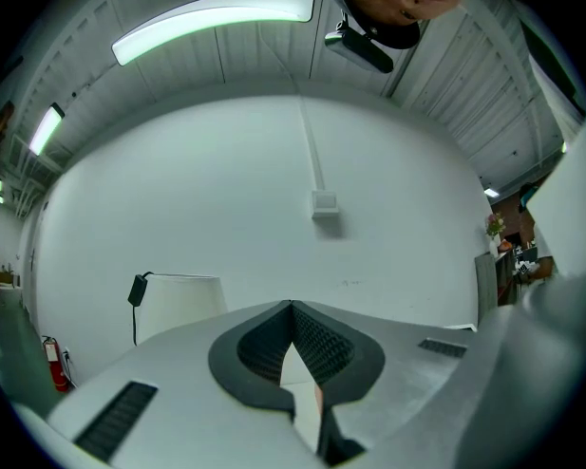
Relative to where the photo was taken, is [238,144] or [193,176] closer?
[193,176]

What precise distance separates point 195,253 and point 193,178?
0.380m

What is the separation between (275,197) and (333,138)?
0.555 metres

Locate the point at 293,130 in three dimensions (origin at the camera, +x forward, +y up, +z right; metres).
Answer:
(0.739, 0.619, 0.004)

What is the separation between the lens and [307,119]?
0.797m

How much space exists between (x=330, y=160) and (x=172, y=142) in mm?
1010

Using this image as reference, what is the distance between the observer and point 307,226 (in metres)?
0.540

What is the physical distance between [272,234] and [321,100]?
126.9 cm

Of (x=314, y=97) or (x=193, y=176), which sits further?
(x=314, y=97)

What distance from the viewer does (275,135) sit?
71.4cm

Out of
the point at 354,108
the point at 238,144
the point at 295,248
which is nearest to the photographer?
the point at 295,248

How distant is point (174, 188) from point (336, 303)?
2.845 feet

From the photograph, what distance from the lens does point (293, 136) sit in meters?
0.719

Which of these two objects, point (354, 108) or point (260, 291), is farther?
point (354, 108)

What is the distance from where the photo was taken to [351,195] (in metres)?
0.607

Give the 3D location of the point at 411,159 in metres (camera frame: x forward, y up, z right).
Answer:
(0.769, 0.532, 0.842)

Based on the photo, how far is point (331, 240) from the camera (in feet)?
1.736

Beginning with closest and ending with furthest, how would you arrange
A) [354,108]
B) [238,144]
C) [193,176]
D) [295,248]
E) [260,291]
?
[260,291] → [295,248] → [193,176] → [238,144] → [354,108]

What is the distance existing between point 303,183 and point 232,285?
1.620 feet

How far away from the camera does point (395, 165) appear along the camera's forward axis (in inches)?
28.18

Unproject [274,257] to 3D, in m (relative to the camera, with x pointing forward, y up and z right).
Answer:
(0.494, -0.081, -0.066)

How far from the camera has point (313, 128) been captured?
2.497 feet

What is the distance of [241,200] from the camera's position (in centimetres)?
56.0
